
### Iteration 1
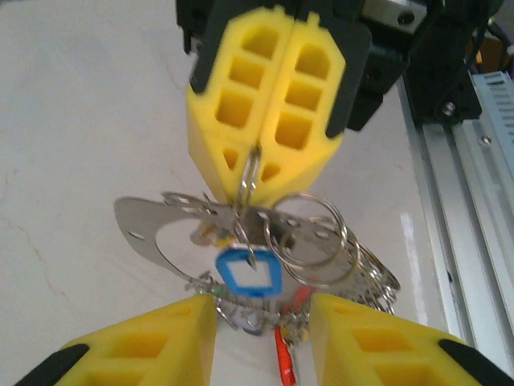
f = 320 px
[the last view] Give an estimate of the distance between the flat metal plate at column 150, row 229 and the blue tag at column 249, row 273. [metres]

0.041


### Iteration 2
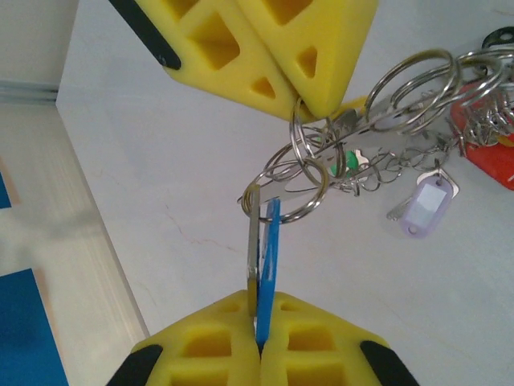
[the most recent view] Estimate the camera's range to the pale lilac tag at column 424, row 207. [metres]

0.222

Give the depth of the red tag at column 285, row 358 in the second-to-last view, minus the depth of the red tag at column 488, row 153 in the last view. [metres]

0.059

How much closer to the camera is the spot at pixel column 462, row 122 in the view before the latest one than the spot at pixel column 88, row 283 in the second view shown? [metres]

0.237

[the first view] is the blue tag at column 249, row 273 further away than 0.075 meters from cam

Yes

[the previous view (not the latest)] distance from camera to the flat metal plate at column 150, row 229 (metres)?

0.119

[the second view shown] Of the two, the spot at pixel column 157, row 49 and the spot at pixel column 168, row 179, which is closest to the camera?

spot at pixel column 157, row 49

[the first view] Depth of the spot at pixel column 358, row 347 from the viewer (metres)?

0.064

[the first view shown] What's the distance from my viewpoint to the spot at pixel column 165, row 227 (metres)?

0.328

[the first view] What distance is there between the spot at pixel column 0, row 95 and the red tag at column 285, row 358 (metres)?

0.545

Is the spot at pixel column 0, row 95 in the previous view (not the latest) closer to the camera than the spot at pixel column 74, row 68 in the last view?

Yes

